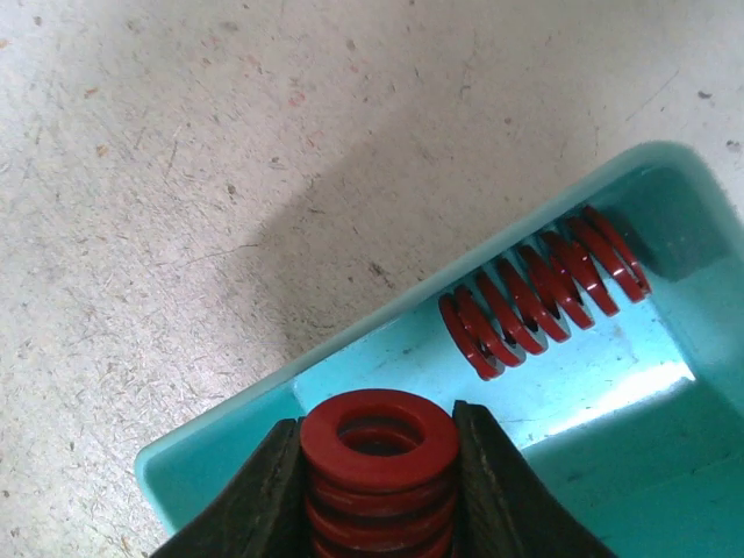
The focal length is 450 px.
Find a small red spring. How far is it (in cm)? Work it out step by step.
Position in the image: (570, 266)
Endpoints: (457, 345), (626, 245)
Apparent size = sqrt((626 - 457)**2 + (345 - 245)**2) = 196 px
Physical size ~ 4.9 cm
Depth = focal length * physical size / apparent size = 450 * 4.9 / 196 = 11.2 cm
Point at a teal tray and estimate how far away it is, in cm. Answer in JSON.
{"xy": [623, 417], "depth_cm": 14.5}
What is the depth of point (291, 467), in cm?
7.3
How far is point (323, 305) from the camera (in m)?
0.17
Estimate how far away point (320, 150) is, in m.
0.16
